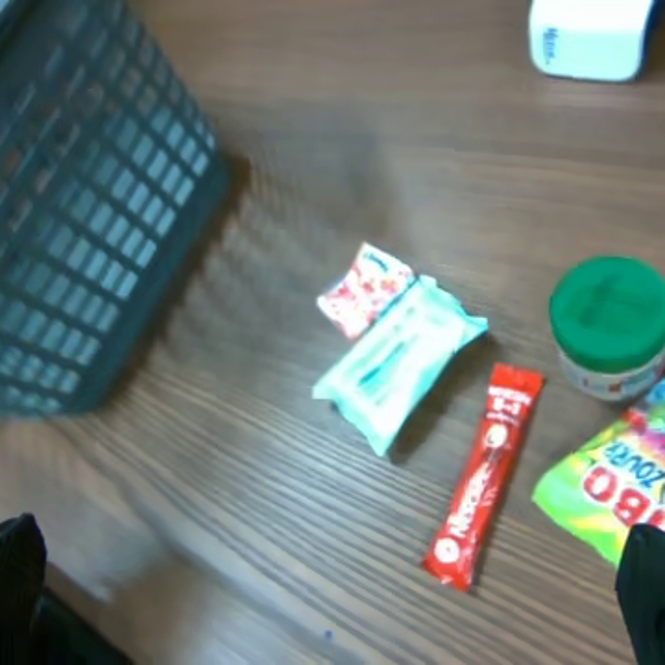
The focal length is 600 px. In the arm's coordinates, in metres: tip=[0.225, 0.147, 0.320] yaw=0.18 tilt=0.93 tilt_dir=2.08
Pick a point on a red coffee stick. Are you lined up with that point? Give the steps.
Red coffee stick: at (514, 386)
Spot straight below the gripper: (541, 592)
Offset right in the image ≈ -0.001 m
Offset up in the image ≈ 0.135 m
Image right, in the arm's axes = (cos(yaw), sin(yaw)) = (cos(0.18), sin(0.18)) = (0.984, 0.179)
Image up, in the arm's axes = (-sin(yaw), cos(yaw)) = (-0.179, 0.984)
Move = offset right × image right + offset up × image up = -0.001 × (0.984, 0.179) + 0.135 × (-0.179, 0.984) = (-0.025, 0.133) m
Target = tip + move = (0.225, 0.147) + (-0.025, 0.133) = (0.200, 0.280) m
Distance to move = √((-0.025)² + 0.133²) = 0.135 m
Lined up (within 0.02 m)? 0.135 ≥ 0.02, so no
